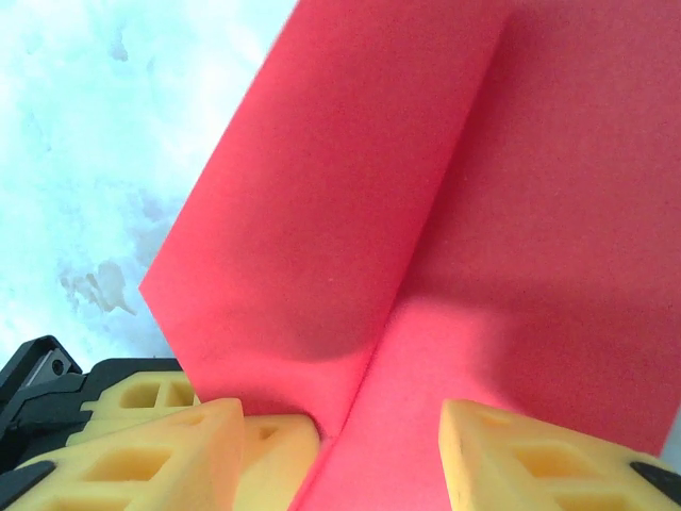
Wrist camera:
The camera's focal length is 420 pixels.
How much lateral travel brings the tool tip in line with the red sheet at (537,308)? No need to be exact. 4 centimetres right
